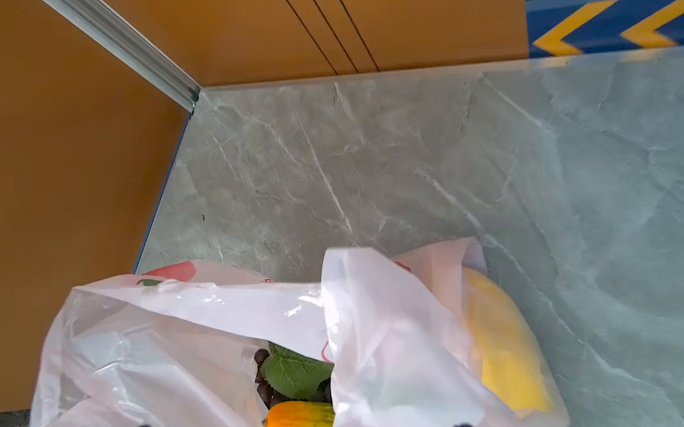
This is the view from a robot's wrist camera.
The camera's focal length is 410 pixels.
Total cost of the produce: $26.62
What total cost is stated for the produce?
$26.62
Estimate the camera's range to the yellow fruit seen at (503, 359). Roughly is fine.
34 centimetres
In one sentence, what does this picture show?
White plastic bags holding a green leaf, dark round fruit and yellow-orange items sit on a grey, white-veined surface next to orange-brown panels.
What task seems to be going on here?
Handling bagged produce
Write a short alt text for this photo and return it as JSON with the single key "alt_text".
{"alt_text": "White plastic bags of produce on a grey marble-patterned surface beside orange-brown panels"}
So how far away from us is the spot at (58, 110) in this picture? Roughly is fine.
62 centimetres
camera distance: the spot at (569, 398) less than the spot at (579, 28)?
Yes
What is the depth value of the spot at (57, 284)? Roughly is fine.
64 centimetres
